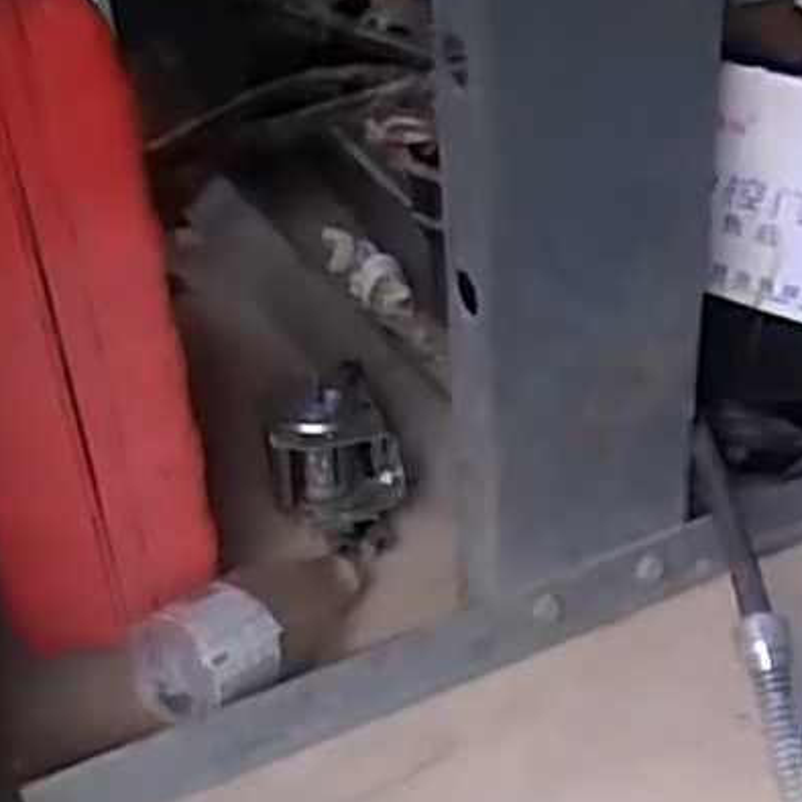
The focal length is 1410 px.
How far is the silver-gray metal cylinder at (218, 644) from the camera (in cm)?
74.4
